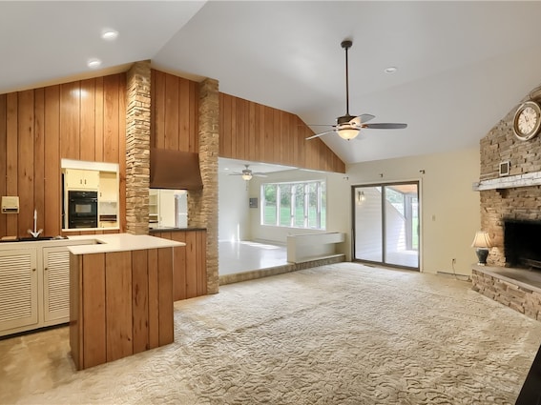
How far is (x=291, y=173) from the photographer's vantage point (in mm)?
10636

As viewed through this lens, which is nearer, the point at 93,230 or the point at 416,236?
the point at 93,230

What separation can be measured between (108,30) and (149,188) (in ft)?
7.35

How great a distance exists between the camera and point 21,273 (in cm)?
347

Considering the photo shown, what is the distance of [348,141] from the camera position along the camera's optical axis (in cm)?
719

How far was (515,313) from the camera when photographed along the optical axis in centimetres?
403

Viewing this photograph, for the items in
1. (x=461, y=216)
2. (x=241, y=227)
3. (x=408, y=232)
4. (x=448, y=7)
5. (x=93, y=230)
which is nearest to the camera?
(x=448, y=7)

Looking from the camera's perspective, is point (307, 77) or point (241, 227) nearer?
point (307, 77)

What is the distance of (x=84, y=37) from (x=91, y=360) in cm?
297

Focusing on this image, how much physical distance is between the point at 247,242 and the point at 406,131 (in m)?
7.28

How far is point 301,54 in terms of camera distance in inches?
162

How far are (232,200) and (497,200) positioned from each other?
8.84 m

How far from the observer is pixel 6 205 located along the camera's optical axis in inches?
145

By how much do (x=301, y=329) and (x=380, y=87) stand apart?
13.7 ft

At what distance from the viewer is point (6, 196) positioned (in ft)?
12.1

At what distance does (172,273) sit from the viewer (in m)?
3.30

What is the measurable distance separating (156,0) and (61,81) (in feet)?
7.67

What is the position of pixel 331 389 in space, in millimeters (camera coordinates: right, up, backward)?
(499, -1515, -2420)

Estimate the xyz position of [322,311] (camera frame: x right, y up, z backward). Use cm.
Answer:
(73, -154, -422)

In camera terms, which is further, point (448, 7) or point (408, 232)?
point (408, 232)

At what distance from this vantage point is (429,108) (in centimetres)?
535

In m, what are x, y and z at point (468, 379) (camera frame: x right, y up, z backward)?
(1.69, -1.51, -2.50)

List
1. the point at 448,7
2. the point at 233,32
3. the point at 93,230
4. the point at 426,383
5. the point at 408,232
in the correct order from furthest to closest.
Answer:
the point at 408,232, the point at 93,230, the point at 233,32, the point at 448,7, the point at 426,383
